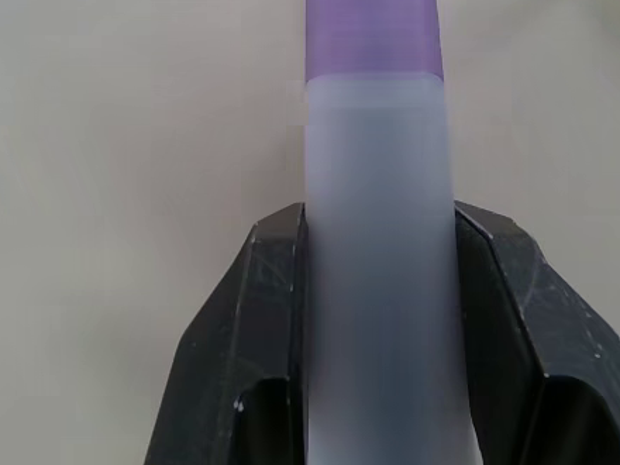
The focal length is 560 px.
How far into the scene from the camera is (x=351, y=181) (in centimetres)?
8.6

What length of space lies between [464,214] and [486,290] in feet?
0.055

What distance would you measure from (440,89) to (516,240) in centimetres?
3.0

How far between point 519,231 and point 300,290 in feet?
0.102

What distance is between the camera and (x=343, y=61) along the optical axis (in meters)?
0.090

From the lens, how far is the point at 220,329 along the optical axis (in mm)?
65

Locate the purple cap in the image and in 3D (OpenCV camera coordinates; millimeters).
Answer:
(374, 10), at (11, -37, 91)

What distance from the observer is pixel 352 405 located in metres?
0.079

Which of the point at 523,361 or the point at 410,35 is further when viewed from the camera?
the point at 410,35

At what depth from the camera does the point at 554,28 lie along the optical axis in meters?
0.142

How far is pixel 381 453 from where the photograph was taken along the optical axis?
0.078 meters

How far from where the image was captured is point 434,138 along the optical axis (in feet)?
0.284

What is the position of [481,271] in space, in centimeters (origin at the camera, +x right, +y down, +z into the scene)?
(2.3, 0.5, 7.4)

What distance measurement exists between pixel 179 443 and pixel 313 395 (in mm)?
27

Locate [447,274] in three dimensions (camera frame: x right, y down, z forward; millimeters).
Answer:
(20, 6, 82)

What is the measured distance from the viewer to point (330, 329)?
0.266 ft
